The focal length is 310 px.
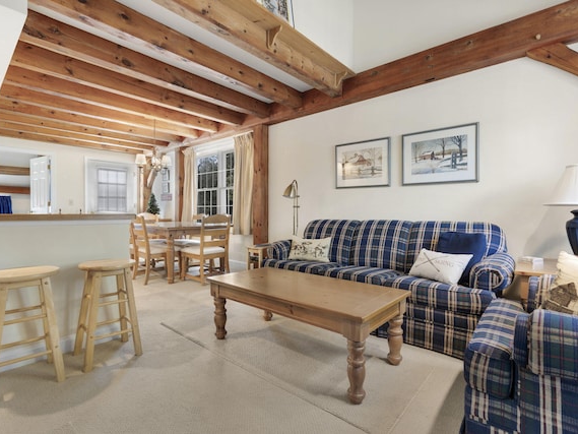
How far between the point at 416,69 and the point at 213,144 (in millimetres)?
4049

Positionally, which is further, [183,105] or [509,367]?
[183,105]

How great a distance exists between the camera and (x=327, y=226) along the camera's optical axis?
3706 mm

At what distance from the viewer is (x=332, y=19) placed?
131 inches

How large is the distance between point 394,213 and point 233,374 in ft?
7.98

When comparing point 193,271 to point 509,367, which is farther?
point 193,271

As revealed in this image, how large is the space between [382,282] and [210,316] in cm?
164

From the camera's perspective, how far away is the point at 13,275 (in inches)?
67.8

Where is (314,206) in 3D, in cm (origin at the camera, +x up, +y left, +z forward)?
(14, -36, 428)

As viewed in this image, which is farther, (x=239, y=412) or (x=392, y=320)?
(x=392, y=320)

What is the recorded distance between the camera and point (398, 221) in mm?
3254

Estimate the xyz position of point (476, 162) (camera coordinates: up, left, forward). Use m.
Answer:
(0.53, -1.82, 2.90)

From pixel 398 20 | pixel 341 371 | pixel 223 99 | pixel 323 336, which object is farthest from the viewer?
pixel 223 99

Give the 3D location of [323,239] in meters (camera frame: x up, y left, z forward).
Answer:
(-0.25, -0.39, 3.43)

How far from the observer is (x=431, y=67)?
3053 mm

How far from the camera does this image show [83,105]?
4.61 meters

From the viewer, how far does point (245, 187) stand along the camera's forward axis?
521cm

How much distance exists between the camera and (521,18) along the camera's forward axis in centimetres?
255

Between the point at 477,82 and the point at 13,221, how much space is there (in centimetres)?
394

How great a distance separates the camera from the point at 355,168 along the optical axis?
150 inches

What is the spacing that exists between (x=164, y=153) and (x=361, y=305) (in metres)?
6.62

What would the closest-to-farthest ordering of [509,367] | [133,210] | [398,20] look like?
[509,367] < [398,20] < [133,210]

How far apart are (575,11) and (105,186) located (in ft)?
26.9
